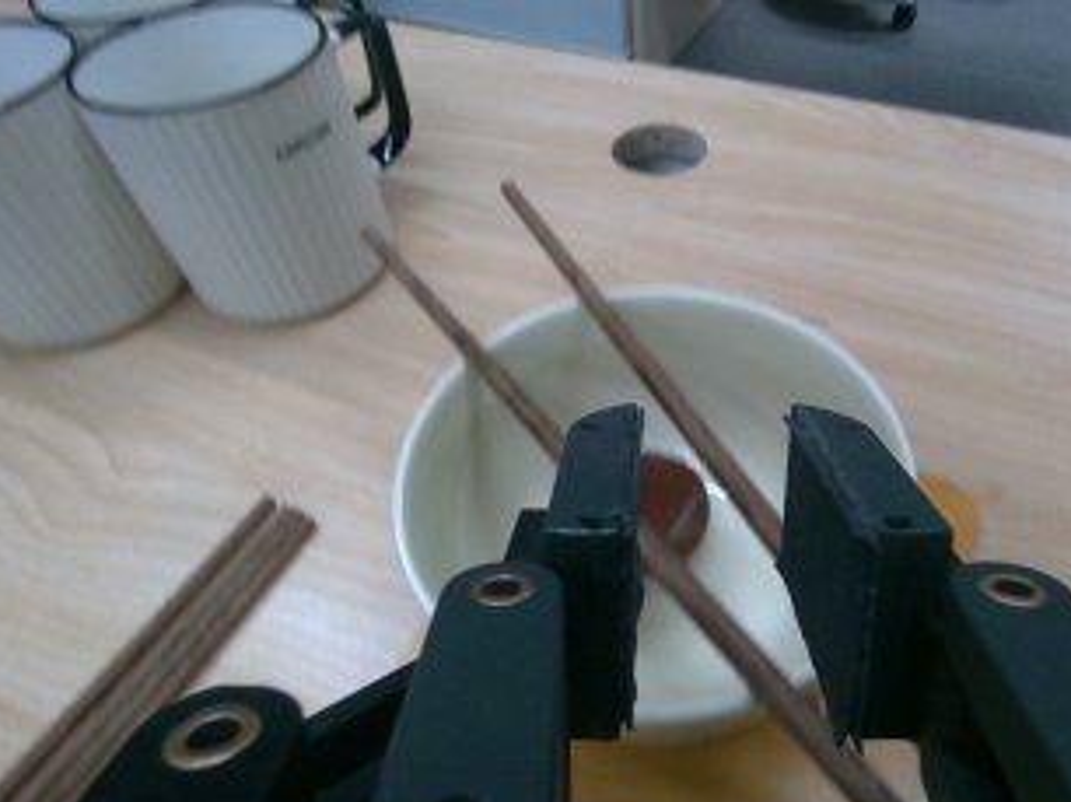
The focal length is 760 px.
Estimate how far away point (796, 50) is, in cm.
172.8
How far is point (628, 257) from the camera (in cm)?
33.6
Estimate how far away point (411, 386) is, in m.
0.290
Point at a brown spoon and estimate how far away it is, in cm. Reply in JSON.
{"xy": [673, 492], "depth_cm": 22.6}
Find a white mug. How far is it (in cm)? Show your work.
Pixel: (260, 120)
Edges: (148, 219), (346, 92)
Apparent size = √((346 - 148)² + (219 - 92)²) = 235 px
Actual size ≈ 8.5 cm
Distance = focal length · actual size / apparent size = 760 · 8.5 / 235 = 27.5 cm
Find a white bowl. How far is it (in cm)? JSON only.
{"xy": [750, 362], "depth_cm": 21.8}
